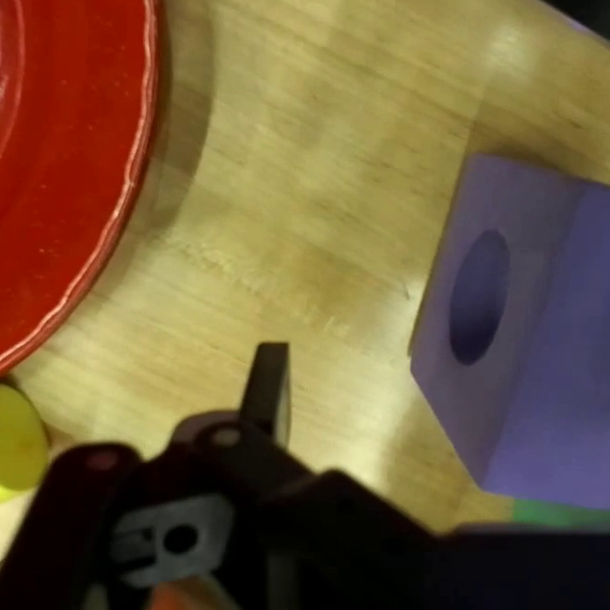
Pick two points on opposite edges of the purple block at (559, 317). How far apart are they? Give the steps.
Real span ≈ 7.5 cm
Endpoints: (505, 493), (600, 185)
Span in pixels = √((600 - 505)² + (493 - 185)²) = 322 px
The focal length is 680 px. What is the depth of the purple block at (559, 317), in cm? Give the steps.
Depth = focal length × real span / span in pixels = 680 × 7.5 / 322 = 15.8 cm
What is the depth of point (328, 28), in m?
0.209
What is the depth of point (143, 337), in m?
0.236
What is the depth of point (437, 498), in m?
0.249
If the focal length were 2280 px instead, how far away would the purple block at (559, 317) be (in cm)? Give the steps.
Depth = focal length × real span / span in pixels = 2280 × 7.5 / 322 = 53.1 cm
